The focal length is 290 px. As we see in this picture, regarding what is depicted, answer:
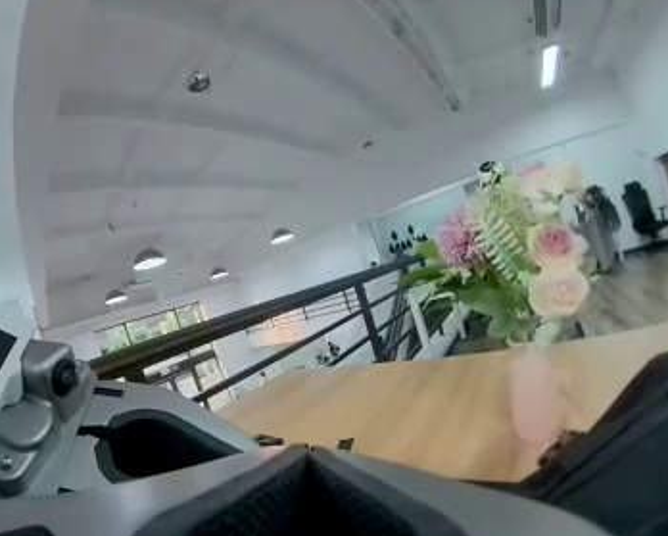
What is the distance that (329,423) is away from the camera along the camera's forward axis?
1.643 feet

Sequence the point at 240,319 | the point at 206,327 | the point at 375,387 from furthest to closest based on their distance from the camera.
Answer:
the point at 240,319, the point at 206,327, the point at 375,387

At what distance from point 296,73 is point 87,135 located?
8.615 feet

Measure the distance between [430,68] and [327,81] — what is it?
1449 mm

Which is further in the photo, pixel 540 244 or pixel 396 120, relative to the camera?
pixel 396 120

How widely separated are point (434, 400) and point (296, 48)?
12.043 ft

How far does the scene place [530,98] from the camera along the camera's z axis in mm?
4088

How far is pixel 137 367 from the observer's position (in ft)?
2.330

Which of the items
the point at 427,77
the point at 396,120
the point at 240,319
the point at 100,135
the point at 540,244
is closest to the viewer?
the point at 540,244

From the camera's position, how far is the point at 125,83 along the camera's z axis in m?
2.369

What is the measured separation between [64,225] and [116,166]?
1.401 meters

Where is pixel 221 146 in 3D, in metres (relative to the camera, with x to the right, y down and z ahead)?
(-1.664, -1.874, 4.115)

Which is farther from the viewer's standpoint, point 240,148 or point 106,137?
point 240,148

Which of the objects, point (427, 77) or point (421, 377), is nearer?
point (421, 377)

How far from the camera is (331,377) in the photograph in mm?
768

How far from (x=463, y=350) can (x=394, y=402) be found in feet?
7.648

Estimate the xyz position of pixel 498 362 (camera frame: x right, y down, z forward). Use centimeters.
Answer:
(33.7, 18.3, 53.4)

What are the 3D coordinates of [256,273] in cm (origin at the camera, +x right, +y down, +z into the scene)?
(-170.3, 10.7, 622.5)

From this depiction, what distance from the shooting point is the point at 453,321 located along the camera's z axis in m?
3.119

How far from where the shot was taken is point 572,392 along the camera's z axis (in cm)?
34.0

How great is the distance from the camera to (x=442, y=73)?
149.04 inches

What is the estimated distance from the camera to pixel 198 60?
2550 mm

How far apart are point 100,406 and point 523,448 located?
0.413 m
